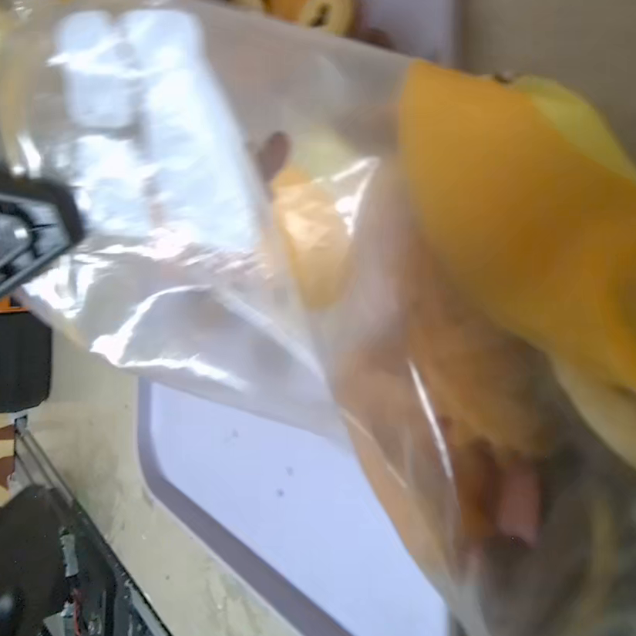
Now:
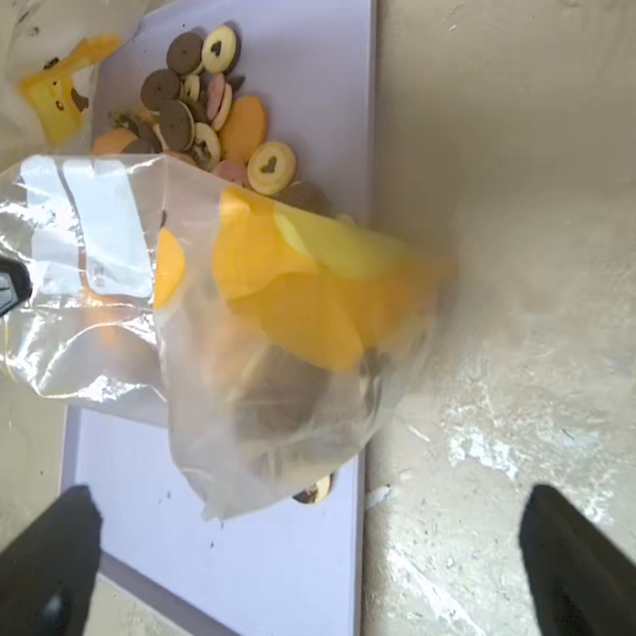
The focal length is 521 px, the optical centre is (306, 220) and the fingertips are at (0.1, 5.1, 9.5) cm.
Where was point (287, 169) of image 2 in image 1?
[344, 17]
